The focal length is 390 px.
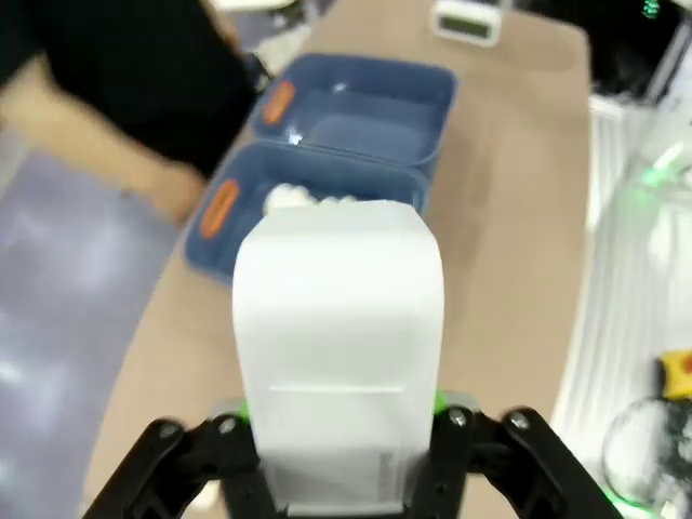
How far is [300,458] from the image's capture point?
0.095 metres

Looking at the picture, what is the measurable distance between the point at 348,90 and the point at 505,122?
28.0 centimetres

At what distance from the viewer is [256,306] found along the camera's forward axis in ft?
0.270

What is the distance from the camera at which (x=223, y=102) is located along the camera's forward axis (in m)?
0.711

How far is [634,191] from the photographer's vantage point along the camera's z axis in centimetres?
65.3

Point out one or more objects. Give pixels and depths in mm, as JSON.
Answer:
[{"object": "held clock", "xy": [337, 325], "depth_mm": 83}]

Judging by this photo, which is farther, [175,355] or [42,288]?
[42,288]

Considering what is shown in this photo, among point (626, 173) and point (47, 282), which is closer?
point (626, 173)

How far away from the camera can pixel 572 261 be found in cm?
48.4

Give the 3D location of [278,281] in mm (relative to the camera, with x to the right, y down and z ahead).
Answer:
(-14, 3, 82)

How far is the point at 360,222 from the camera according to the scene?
0.314 ft

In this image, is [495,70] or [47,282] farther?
[47,282]

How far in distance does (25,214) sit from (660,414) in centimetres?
318.7

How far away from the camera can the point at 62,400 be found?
1469 millimetres

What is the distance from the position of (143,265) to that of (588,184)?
5.749 feet

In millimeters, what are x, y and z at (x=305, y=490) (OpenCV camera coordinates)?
(-11, 63, 98)

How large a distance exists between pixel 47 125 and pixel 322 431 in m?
0.644

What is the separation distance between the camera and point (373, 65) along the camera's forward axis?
0.581m
